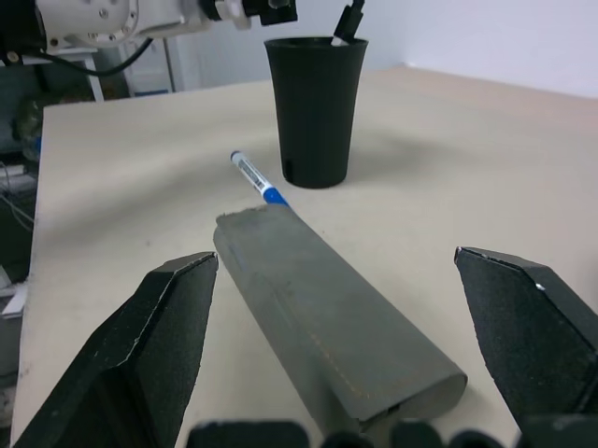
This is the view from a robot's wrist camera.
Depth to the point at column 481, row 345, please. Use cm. It's about 8.9 cm away.
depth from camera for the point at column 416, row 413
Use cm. 12.6 cm.
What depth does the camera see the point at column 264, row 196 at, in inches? Close to 11.2 in.
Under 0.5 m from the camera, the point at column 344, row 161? Yes.
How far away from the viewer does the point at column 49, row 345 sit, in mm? Looks like 169 mm.
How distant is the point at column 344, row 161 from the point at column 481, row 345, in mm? Approximately 234 mm.
